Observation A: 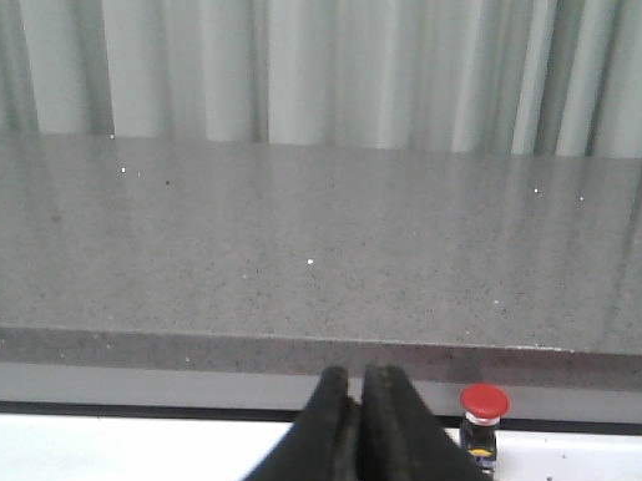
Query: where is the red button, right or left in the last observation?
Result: right
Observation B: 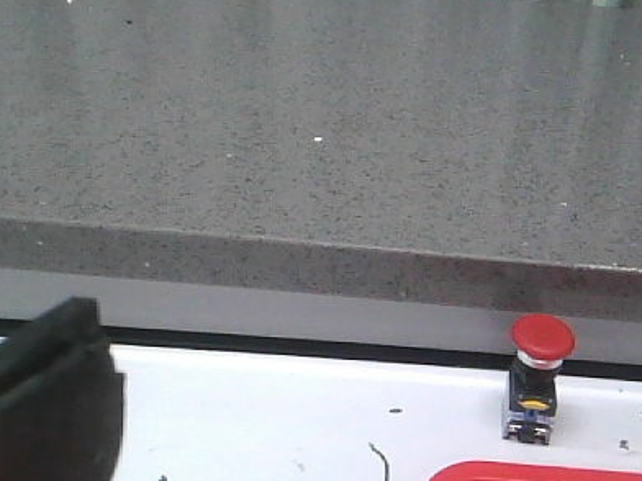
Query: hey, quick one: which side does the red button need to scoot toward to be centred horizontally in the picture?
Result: left
